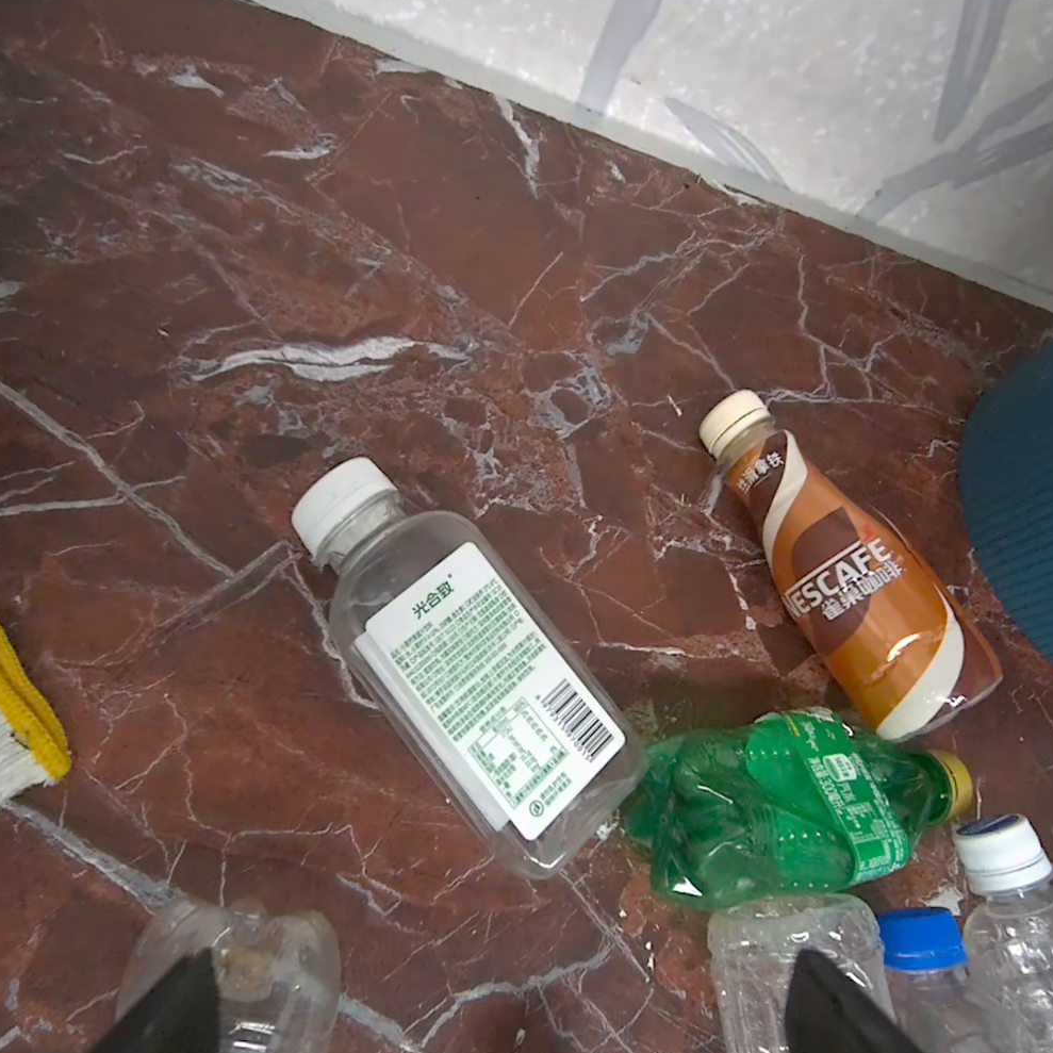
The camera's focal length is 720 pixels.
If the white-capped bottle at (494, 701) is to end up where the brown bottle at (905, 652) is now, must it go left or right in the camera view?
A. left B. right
B. right
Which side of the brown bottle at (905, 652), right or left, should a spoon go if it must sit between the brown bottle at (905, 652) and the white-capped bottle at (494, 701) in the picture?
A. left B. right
A. left
